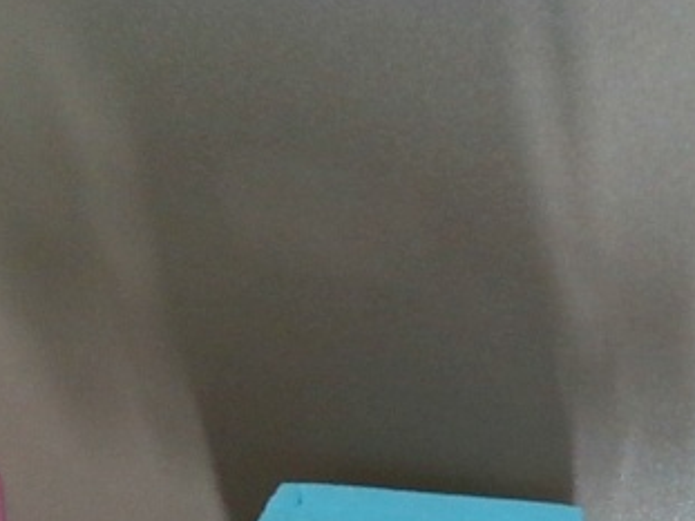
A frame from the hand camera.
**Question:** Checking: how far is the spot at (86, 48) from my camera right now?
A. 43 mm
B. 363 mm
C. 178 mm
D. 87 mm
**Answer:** C

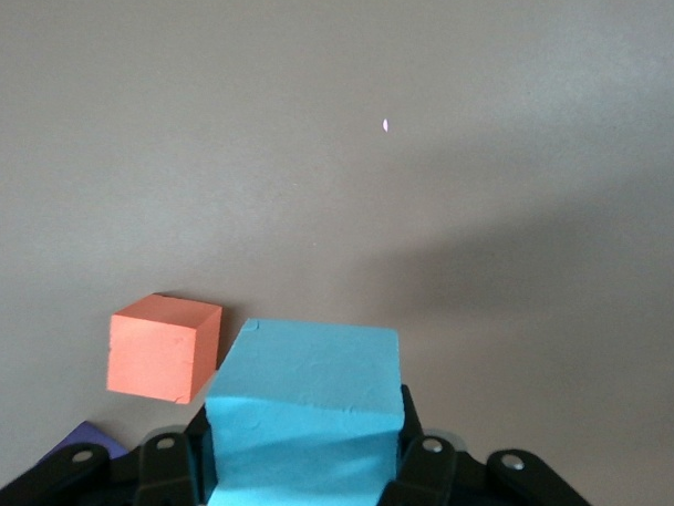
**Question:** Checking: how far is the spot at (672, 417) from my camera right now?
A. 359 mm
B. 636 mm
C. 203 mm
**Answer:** A

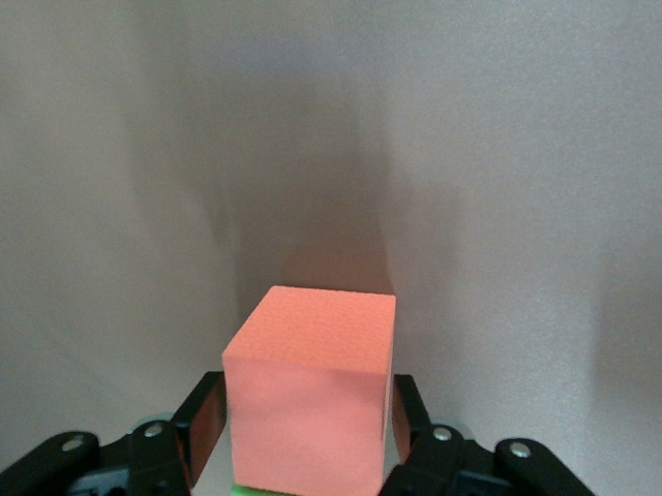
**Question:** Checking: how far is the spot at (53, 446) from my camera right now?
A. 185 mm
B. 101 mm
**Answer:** B

